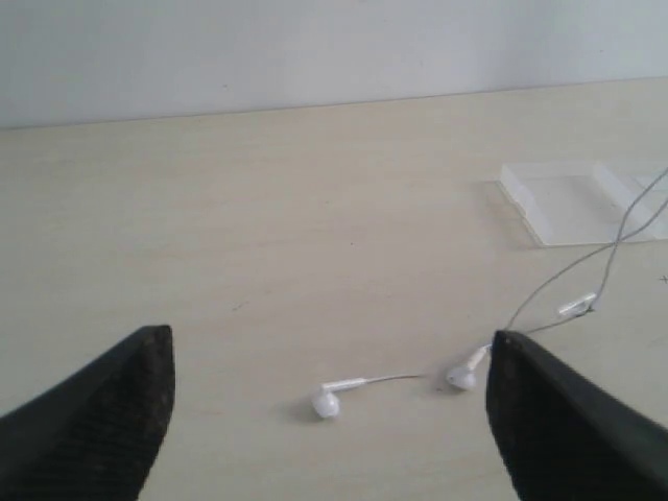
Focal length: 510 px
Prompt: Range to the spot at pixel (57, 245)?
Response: 17.2 in.

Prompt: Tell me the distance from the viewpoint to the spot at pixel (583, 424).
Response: 3.2 in.

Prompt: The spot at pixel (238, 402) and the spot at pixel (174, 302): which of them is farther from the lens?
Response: The spot at pixel (174, 302).

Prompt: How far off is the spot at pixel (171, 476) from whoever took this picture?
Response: 10.7 in.

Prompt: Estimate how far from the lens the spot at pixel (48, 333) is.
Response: 14.1 in.

